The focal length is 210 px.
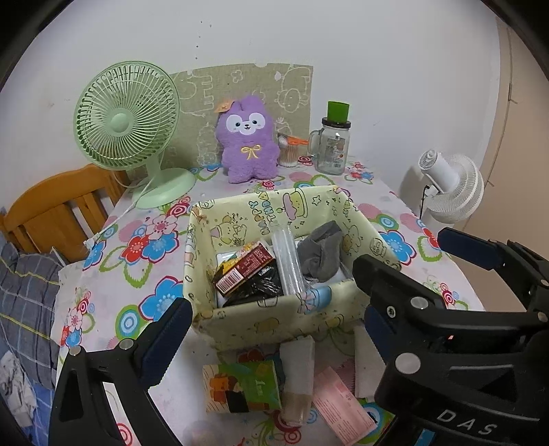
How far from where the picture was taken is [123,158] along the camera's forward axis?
28.9cm

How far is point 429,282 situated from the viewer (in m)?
0.27

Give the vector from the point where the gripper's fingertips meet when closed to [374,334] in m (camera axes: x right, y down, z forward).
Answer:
(0.041, 0.005, -0.055)

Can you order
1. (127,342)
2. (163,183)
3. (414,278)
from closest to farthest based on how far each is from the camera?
(127,342), (414,278), (163,183)

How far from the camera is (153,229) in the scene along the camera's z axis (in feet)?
1.17

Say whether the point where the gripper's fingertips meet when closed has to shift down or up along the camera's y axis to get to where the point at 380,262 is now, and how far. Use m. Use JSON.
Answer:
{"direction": "up", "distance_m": 0.024}

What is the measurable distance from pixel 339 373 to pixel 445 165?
0.72 meters

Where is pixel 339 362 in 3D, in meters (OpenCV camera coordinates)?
(0.069, 0.136, 0.199)

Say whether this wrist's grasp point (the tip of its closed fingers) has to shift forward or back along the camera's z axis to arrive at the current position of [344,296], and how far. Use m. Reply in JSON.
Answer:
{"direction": "forward", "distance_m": 0.031}

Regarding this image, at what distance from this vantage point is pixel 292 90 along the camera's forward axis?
461 millimetres

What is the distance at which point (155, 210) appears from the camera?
1.323 ft

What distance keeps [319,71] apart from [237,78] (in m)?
0.22

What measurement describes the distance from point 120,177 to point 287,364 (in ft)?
2.03

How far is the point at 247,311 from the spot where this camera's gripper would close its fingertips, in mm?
29

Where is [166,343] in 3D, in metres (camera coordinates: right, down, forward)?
(-0.050, 0.047, 0.077)

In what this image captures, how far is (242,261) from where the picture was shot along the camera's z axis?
21.8 centimetres

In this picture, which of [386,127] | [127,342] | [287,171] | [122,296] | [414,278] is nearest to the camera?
[127,342]

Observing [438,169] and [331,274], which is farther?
[438,169]

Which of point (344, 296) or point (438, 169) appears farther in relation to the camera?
point (438, 169)

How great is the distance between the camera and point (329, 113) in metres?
0.42

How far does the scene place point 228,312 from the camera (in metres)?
0.14

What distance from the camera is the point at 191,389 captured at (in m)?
0.17

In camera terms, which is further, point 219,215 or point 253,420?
point 219,215

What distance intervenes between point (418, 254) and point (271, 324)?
0.995 feet

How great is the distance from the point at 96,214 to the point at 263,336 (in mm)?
706

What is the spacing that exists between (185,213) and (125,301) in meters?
0.21

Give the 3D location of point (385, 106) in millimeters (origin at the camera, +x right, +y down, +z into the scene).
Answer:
(355, -436, 520)
